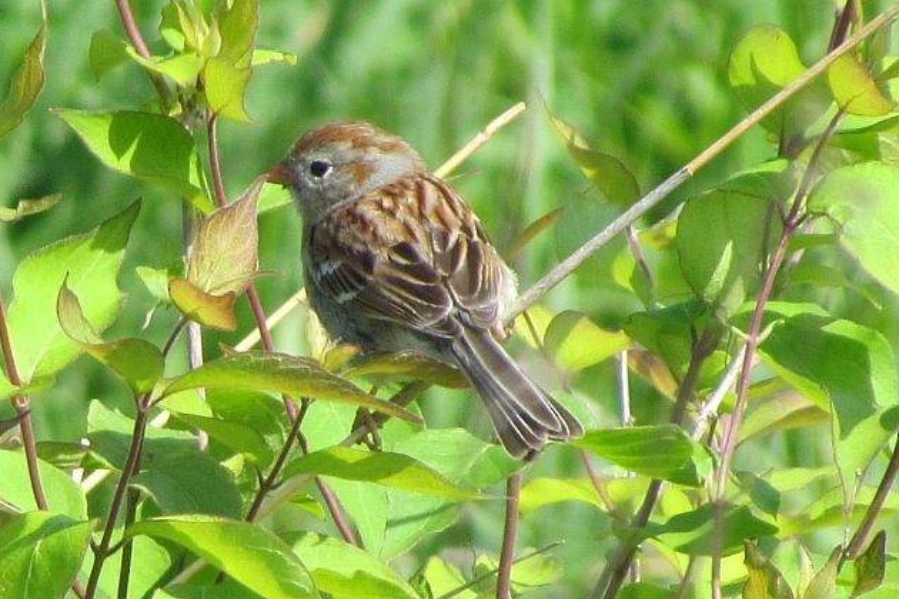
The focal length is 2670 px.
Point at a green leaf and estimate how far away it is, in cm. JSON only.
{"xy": [253, 565], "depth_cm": 67.5}
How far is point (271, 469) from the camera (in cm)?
77.4
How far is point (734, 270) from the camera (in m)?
0.834
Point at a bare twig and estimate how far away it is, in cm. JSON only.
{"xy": [507, 584], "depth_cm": 77.9}
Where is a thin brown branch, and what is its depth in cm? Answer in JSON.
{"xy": [12, 365], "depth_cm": 74.8}
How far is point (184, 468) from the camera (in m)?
0.748
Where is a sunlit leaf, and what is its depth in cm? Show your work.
Pixel: (283, 381)
Edges: (177, 378), (417, 418)
Span in pixels = √((417 - 177)² + (418 - 378)²) = 243 px
True span ≈ 6.1 cm
Distance from the camera = focal length · true span / span in pixels = 2670 · 6.1 / 243 = 67.0 cm
